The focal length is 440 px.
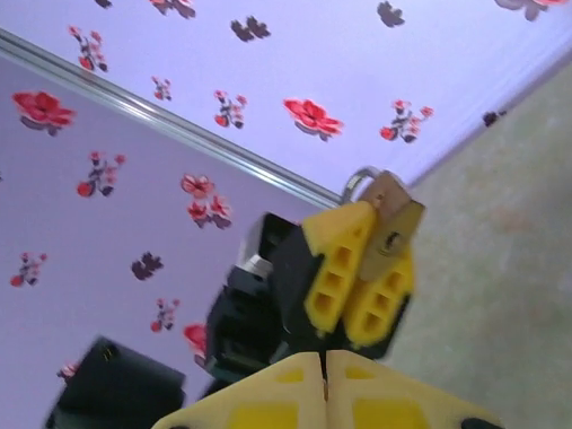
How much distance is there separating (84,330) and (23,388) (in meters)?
0.116

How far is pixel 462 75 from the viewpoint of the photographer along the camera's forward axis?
2.082 ft

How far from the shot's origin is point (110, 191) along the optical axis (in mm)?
882

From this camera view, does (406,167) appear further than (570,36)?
Yes

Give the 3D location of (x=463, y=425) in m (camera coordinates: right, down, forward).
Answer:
(0.025, 0.030, 0.061)

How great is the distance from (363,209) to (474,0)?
47.0cm

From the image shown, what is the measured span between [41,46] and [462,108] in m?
0.834

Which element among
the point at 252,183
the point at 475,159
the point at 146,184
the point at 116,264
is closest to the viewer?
the point at 475,159

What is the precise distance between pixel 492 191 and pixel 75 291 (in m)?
0.704

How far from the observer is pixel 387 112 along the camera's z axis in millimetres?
749

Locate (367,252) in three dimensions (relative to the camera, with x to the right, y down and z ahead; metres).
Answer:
(0.039, 0.018, 0.210)

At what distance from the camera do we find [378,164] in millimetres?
868

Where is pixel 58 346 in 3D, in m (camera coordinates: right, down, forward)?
(-0.378, 0.218, 0.758)

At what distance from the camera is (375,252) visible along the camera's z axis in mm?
210

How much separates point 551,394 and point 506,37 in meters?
0.448

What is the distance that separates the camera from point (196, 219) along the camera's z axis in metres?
0.915

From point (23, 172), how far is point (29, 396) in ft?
1.302

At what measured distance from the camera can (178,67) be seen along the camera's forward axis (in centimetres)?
83.7

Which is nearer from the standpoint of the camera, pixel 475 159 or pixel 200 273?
pixel 475 159

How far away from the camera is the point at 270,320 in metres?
0.228

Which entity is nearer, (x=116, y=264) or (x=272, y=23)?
(x=272, y=23)

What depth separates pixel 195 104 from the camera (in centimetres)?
90.7

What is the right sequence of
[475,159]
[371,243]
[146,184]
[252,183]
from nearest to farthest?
[371,243], [475,159], [146,184], [252,183]
